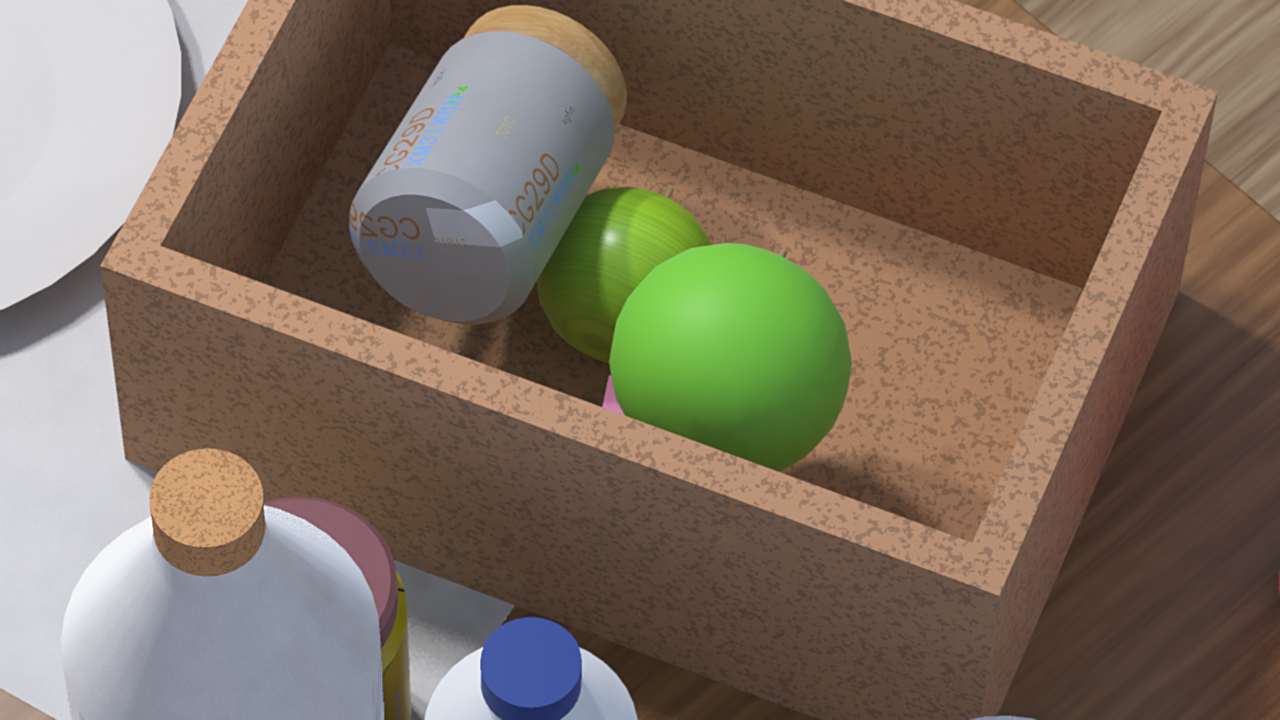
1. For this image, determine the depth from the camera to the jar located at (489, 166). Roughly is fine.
6 ft
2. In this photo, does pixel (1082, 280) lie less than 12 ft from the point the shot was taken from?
Yes
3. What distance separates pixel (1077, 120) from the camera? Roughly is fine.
6 ft
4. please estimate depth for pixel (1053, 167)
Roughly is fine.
6 ft
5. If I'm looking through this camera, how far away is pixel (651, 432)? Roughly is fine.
5 ft
